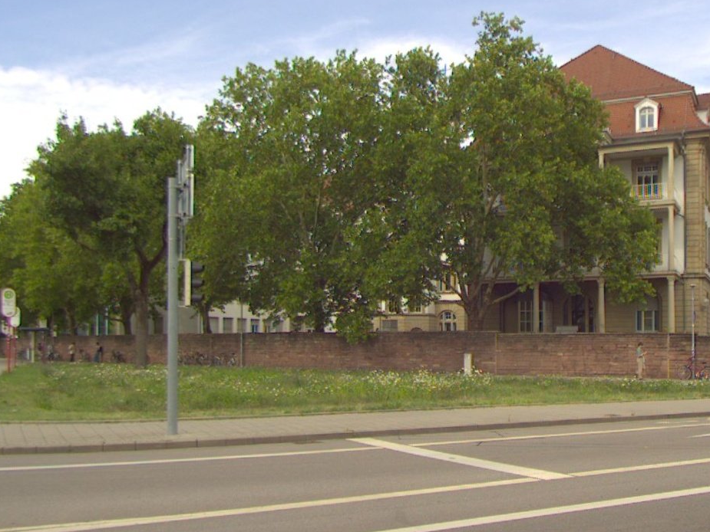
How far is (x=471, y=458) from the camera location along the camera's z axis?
1057cm

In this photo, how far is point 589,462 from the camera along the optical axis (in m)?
10.0

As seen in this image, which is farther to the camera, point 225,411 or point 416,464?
point 225,411

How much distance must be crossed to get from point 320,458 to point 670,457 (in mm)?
5109

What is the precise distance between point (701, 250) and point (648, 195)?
804 centimetres

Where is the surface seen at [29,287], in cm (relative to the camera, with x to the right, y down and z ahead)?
(-2304, 165, 5718)

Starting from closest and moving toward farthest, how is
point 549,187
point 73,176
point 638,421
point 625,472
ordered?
point 625,472 < point 638,421 < point 73,176 < point 549,187

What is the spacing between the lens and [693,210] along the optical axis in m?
48.5

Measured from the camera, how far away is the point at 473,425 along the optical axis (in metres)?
15.7

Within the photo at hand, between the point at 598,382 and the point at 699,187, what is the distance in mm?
27973

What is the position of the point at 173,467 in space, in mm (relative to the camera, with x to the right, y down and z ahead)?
(-2442, 2635, 10376)

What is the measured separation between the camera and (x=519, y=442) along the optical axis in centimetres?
1246

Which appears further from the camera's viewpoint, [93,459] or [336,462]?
[93,459]

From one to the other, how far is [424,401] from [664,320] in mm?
32469

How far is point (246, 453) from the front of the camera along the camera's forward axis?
1176 cm

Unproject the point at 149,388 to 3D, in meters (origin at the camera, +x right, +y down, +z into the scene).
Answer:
(-5.40, 3.14, 20.61)

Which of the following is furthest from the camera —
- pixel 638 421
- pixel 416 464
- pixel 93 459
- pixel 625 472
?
pixel 638 421

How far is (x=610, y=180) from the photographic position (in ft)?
129

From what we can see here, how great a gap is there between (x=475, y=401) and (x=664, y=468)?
10.4 m

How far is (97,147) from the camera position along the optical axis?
98.1ft

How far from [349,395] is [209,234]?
84.7ft

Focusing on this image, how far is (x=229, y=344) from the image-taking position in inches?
2085

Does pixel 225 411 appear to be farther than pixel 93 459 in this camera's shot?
Yes
